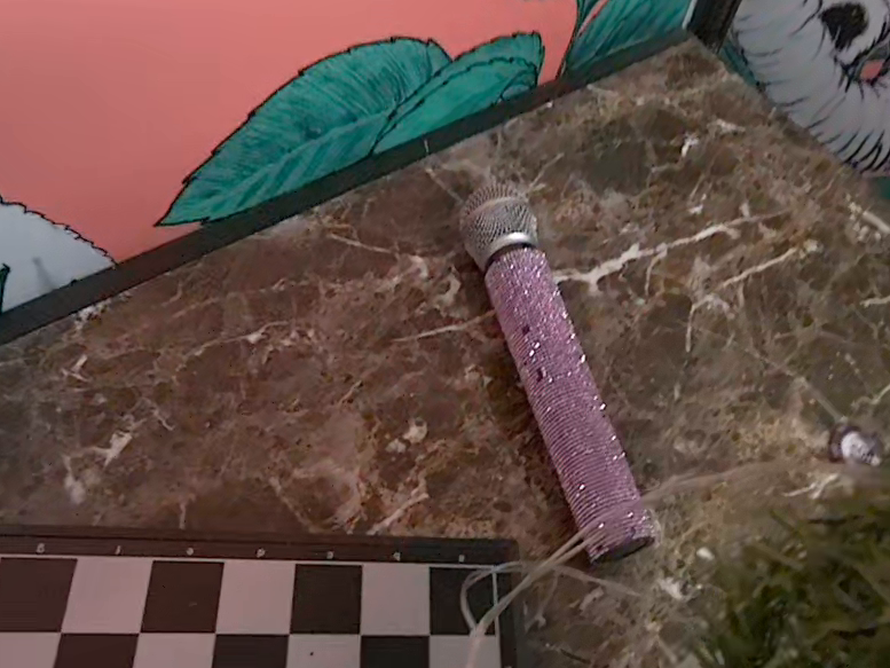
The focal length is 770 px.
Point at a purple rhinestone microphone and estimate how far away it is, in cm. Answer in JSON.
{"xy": [616, 523], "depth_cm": 40.3}
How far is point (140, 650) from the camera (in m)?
0.33
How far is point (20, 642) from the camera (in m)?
0.33
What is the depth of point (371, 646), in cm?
35.0
